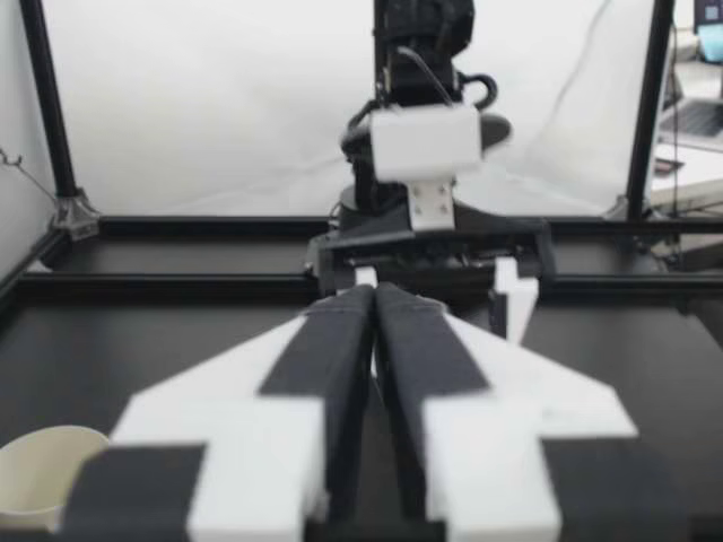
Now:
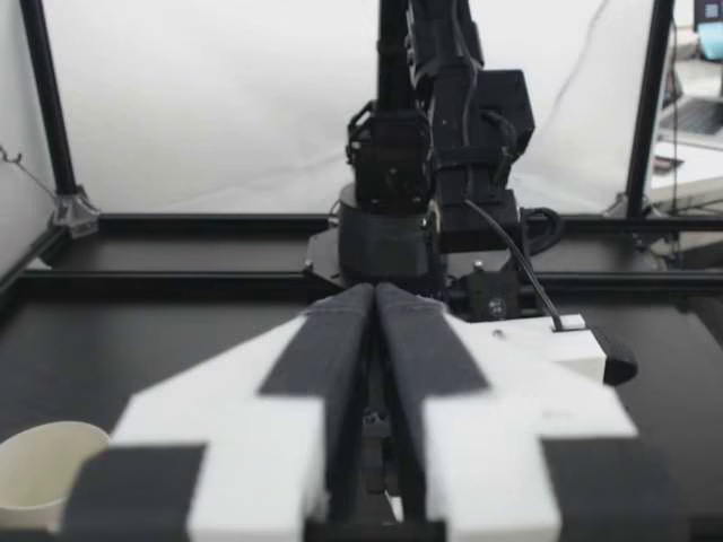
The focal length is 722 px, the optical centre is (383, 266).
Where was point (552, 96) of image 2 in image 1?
[553, 96]
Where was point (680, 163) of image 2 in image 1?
[681, 165]
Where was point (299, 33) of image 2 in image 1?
[300, 35]
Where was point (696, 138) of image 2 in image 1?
[696, 140]
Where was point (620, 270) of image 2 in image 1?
[620, 272]
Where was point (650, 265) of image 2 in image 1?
[650, 268]
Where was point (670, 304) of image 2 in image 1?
[670, 306]
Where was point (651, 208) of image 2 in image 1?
[651, 210]
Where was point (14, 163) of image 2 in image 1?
[14, 165]
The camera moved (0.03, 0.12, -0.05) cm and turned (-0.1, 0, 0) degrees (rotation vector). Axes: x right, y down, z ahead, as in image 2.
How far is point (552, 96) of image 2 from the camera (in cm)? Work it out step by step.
In image 1: (553, 96)
Lens distortion: small
With the camera's turn undone = (553, 96) rotated by (0.1, 0, 0) degrees = (553, 95)
Shift in x = 553 - 552 = 1 px, too small to triangulate
Depth by eye ≈ 86.6 cm
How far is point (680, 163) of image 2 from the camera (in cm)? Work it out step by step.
In image 1: (681, 165)
Lens distortion: small
With the camera's turn undone = (681, 165) rotated by (0.1, 0, 0) degrees = (681, 164)
Shift in x = 681 - 680 = 1 px, too small to triangulate
Depth by eye ≈ 112.4 cm
